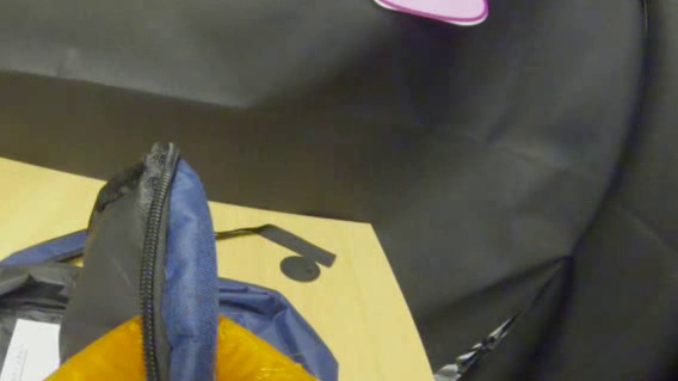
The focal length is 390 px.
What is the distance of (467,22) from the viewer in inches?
17.23

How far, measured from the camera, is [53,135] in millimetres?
467

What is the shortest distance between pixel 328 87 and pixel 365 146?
106 mm

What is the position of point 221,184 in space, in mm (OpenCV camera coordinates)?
(-169, -11, 550)

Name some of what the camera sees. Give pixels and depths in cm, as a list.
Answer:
- black strap (303, 247): 52.6 cm

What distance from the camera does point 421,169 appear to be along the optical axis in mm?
568

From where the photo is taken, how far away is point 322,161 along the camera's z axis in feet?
1.80

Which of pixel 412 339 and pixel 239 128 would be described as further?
pixel 239 128

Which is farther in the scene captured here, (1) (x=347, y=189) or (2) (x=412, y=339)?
(1) (x=347, y=189)

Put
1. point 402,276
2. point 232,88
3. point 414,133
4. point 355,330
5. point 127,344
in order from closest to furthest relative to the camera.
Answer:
point 127,344 → point 355,330 → point 232,88 → point 414,133 → point 402,276

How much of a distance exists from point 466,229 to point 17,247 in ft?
2.07

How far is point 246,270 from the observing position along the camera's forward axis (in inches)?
17.78

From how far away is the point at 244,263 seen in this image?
1.513ft

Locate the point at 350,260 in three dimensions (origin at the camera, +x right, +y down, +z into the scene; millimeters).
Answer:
(20, 106, 533)

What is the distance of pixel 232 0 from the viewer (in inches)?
16.57

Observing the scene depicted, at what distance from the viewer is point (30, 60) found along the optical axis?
404 mm

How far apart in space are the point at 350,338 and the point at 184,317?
331 millimetres

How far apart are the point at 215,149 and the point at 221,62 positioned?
0.450ft
